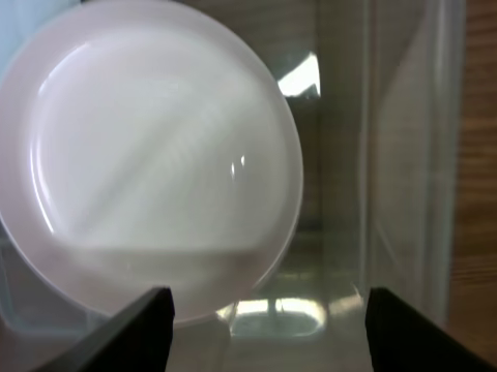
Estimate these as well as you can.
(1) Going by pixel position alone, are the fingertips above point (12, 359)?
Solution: yes
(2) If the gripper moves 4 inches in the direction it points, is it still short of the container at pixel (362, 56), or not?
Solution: yes
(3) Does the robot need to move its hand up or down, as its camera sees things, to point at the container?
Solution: up
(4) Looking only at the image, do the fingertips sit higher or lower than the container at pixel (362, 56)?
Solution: lower
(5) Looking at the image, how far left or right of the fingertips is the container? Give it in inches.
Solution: right: 2.3 inches
